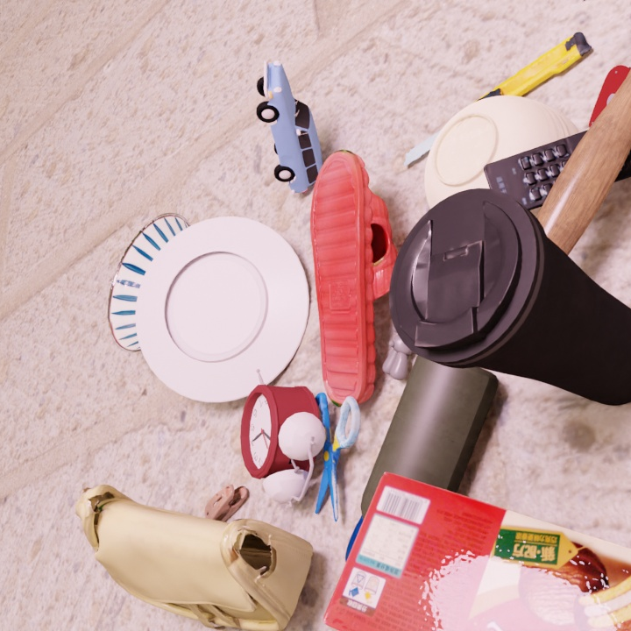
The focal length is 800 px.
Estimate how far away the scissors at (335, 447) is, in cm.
75.0
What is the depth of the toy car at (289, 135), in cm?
87.3
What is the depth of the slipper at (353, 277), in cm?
77.8
